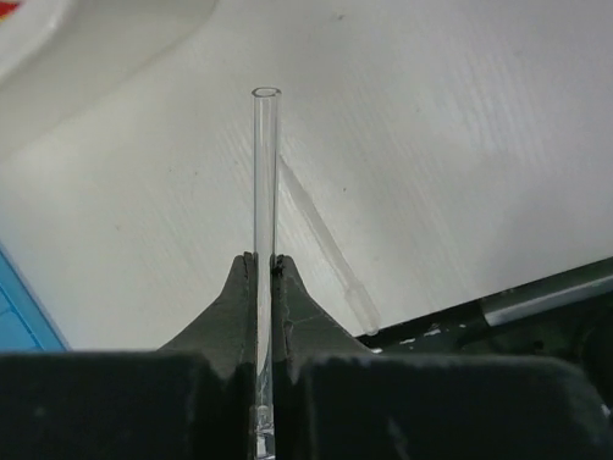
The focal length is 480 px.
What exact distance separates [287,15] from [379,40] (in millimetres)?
59

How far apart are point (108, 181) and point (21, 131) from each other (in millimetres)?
80

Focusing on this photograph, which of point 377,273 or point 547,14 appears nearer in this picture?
point 547,14

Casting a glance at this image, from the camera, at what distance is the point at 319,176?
324mm

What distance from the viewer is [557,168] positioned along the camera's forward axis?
0.29m

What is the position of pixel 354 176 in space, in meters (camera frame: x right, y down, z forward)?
(0.032, -0.036, 0.320)

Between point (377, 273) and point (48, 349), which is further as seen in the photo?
point (48, 349)

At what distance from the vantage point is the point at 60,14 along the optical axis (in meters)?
0.14

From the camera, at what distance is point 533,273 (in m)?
0.32

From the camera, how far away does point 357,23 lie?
0.29 m

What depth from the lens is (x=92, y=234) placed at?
377 mm

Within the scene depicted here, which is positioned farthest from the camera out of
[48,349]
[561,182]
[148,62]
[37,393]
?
[48,349]

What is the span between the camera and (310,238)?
0.34 meters

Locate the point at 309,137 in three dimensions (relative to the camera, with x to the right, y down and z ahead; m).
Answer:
(0.002, -0.062, 0.316)

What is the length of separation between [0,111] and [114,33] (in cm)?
6.3

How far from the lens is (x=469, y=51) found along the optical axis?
0.920 ft

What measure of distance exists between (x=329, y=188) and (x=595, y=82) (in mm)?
165

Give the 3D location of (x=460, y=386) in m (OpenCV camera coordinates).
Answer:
(0.011, 0.011, 0.035)

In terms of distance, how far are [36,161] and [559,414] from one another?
0.41 metres

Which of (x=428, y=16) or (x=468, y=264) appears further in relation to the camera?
(x=468, y=264)

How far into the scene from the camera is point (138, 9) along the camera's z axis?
0.20 meters

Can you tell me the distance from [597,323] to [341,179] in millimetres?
180

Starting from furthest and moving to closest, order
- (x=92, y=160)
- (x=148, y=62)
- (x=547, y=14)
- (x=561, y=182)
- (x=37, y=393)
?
1. (x=92, y=160)
2. (x=148, y=62)
3. (x=561, y=182)
4. (x=547, y=14)
5. (x=37, y=393)
